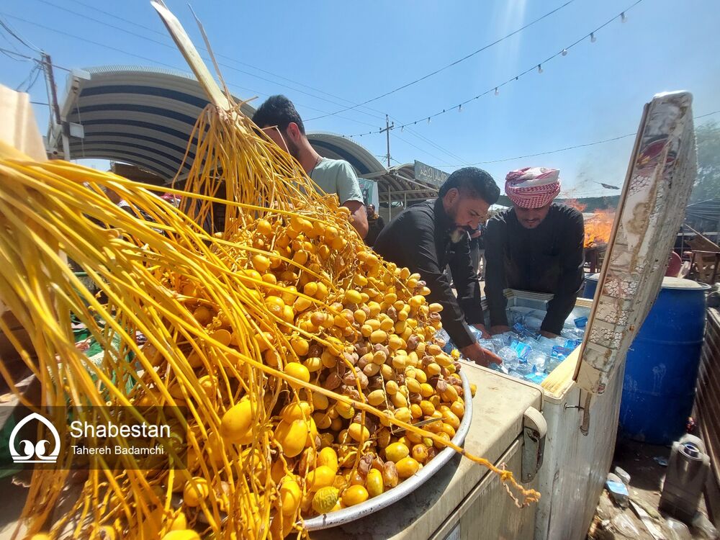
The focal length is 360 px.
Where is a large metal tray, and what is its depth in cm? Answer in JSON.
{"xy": [404, 484], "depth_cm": 63.3}
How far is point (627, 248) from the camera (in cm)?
81.1
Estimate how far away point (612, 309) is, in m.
0.842
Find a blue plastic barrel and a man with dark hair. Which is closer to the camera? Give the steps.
Blue plastic barrel: at (662, 362), depth ≈ 171.3 cm
Man with dark hair: at (443, 248), depth ≈ 152.2 cm
Depths: 152.2 < 171.3
Closer to the camera: man with dark hair
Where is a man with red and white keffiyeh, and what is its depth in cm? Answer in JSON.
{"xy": [535, 249], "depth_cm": 188.4}
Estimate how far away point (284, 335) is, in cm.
67.3
